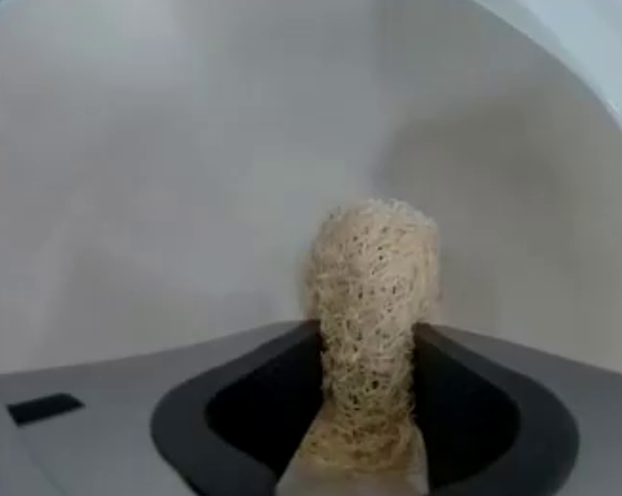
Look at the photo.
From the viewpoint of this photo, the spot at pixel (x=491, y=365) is 6.6 centimeters away.
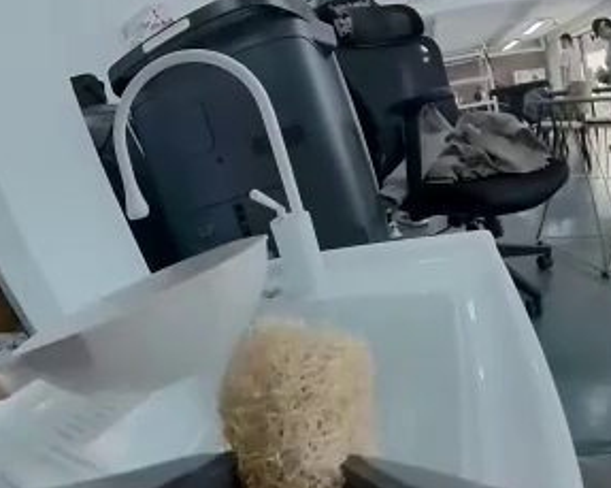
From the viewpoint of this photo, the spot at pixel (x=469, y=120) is 108.8 centimeters away.
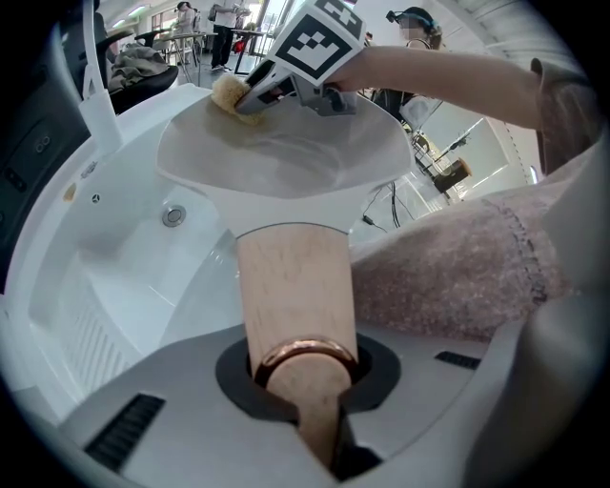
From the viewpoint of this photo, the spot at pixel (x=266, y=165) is 18.7 centimeters away.
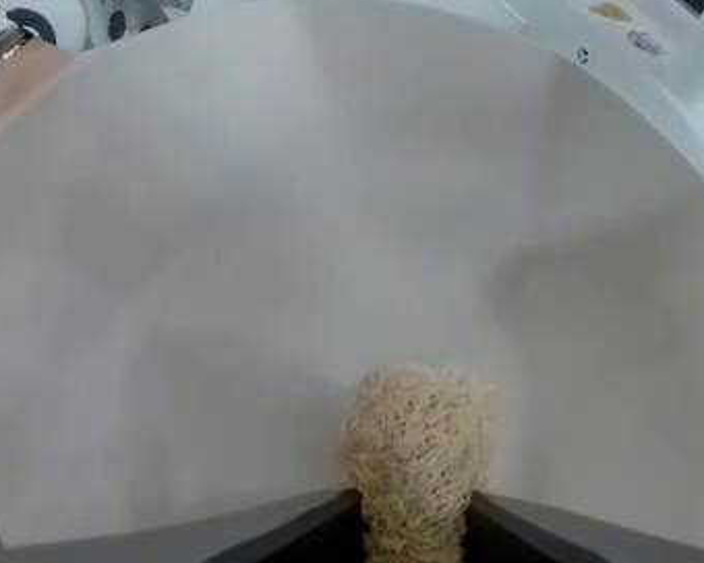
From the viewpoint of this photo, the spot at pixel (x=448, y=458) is 7.8 centimeters away.
